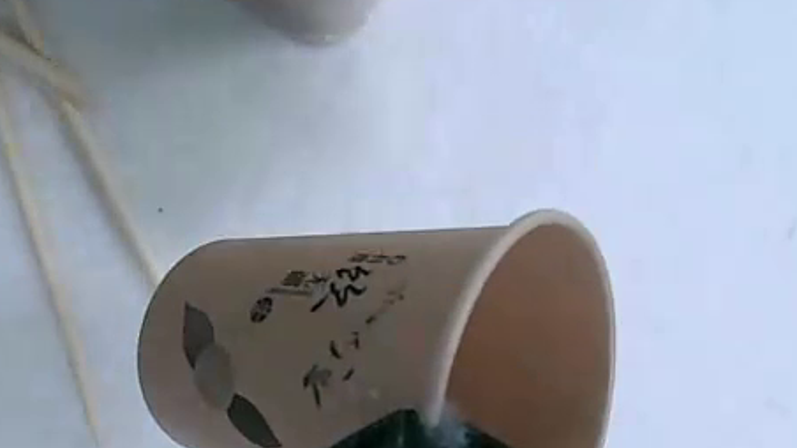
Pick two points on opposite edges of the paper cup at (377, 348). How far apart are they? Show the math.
True size: about 11.2 cm
Edge pixels: (140, 343), (612, 354)
Size in the image = sqrt((612 - 140)^2 + (354 - 343)^2) = 472 px
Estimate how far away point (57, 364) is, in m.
0.260
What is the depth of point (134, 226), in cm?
26.2
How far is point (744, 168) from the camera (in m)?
0.331
